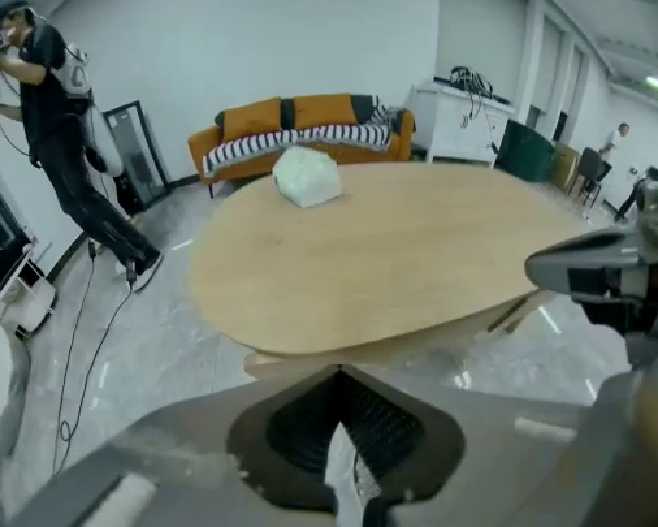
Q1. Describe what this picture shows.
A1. A gripper faces a light wood table with a pale, crumpled object on it, while a person in dark clothes stands to the left and an orange sofa sits behind.

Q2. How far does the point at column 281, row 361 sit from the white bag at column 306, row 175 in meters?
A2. 0.30m

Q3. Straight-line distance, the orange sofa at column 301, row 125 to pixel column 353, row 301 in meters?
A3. 1.69m

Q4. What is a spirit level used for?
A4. A spirit level is used to check whether a surface is perfectly horizontal or vertical.

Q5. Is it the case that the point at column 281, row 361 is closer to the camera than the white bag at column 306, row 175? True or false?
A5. True

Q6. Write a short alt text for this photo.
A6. A gripper's view of a pale wooden table in a room with a sofa against the wall.

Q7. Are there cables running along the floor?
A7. Yes, on the left side.

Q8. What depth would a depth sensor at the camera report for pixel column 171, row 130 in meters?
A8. 1.40m

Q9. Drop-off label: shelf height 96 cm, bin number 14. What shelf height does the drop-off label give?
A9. The label gives a shelf height of 96 cm.

